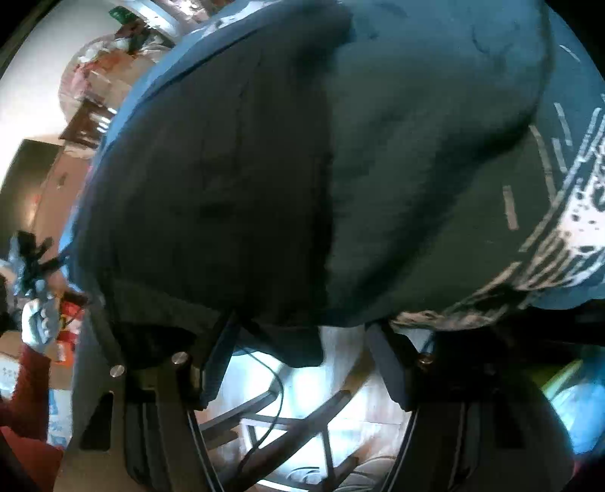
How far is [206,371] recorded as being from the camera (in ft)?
0.23

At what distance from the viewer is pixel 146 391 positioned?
0.181 feet

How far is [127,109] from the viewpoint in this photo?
22.12 inches

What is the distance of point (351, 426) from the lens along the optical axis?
60.0 cm

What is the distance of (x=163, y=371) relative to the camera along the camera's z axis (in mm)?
64

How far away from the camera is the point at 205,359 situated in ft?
0.24

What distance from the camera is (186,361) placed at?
7.1 centimetres
